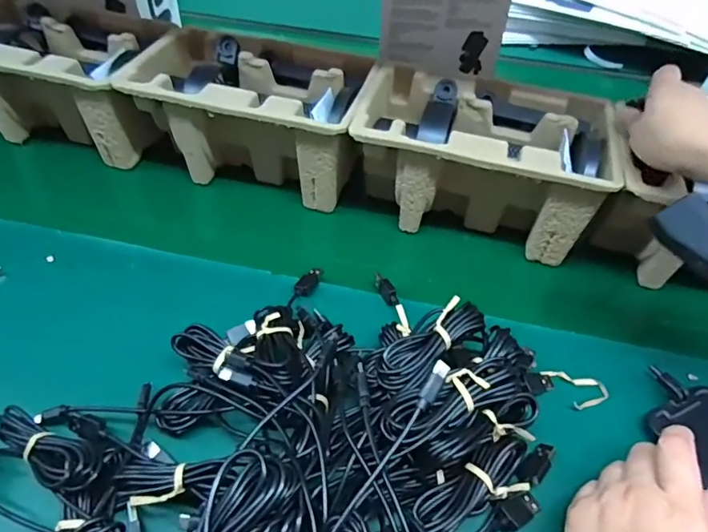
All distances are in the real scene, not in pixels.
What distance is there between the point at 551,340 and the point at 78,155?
1.697 ft

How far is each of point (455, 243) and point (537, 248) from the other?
7.6 cm

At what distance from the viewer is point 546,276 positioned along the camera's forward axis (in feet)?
1.547

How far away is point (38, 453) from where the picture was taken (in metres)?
0.302

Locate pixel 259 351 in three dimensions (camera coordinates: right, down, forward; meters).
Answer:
(-0.063, 0.057, 0.333)

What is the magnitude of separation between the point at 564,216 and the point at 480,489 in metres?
0.241

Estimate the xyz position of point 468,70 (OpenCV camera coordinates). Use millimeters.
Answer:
(146, -250, 632)

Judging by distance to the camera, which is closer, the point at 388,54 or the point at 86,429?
the point at 86,429

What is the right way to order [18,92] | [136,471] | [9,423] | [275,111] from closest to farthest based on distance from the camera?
[136,471], [9,423], [275,111], [18,92]

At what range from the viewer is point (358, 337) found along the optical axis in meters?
0.405

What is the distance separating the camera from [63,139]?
0.576 metres

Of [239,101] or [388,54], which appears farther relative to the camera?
[388,54]

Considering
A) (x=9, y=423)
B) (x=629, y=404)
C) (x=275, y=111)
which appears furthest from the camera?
(x=275, y=111)

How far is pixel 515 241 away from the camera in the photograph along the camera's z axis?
1.618ft

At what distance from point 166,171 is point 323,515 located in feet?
1.380

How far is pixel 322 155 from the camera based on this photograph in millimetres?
453

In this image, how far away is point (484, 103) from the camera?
469 mm

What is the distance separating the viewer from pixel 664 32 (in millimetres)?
707

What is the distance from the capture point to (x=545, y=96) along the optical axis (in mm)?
478

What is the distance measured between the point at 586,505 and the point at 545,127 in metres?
0.324

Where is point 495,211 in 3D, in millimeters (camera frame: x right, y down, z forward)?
(136, -53, 477)

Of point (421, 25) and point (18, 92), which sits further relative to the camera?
point (421, 25)

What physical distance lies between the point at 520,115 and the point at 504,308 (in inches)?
7.41
